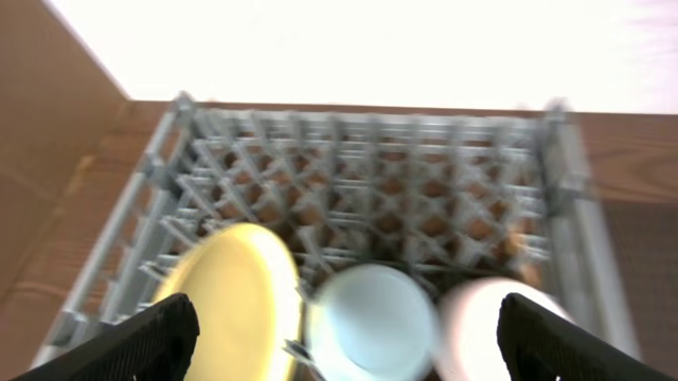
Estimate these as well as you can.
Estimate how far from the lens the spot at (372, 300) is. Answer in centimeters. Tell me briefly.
Approximately 29.6 cm.
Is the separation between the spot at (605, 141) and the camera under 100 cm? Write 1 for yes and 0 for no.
1
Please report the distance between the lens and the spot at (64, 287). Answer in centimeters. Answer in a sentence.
I'd estimate 44.5 cm.
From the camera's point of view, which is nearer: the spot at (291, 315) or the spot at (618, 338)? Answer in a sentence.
That's the spot at (618, 338).
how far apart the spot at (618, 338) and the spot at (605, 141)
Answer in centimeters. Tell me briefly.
Looks like 31.7 cm.
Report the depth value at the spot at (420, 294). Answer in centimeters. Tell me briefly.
30.5 cm.
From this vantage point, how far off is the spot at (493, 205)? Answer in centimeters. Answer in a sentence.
It's about 42.7 cm away.
